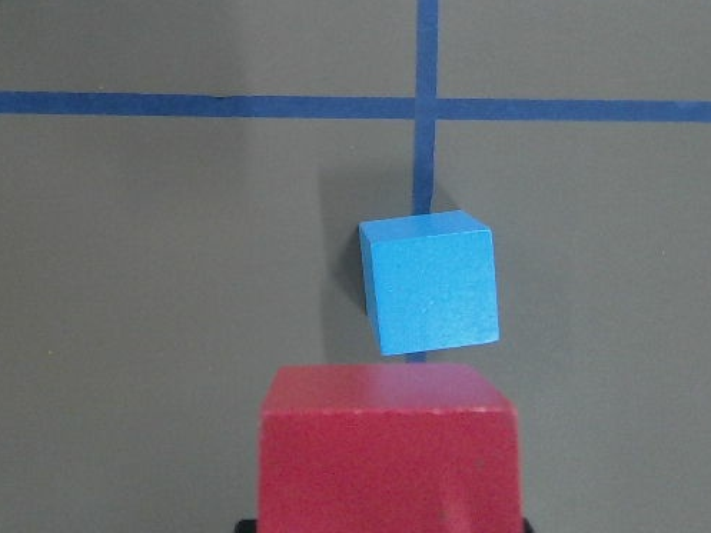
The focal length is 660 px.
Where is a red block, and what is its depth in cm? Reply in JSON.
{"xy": [378, 447], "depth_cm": 12.9}
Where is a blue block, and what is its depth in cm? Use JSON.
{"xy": [428, 262], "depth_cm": 26.9}
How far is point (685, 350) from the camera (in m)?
0.33
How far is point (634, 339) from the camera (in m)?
0.33
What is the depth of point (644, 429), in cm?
33.9
